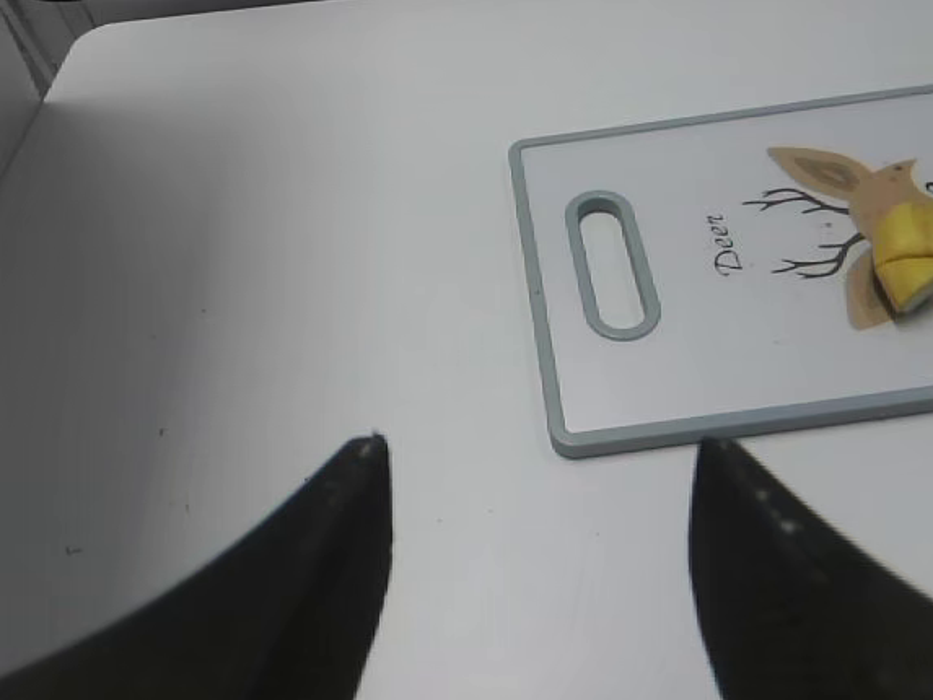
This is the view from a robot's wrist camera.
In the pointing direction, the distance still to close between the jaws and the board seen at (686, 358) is 10.5 in.
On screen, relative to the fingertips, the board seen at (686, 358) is higher.
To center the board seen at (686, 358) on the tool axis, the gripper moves 3.0 in to the right and 4.1 in down.
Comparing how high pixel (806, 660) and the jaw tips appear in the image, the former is lower.
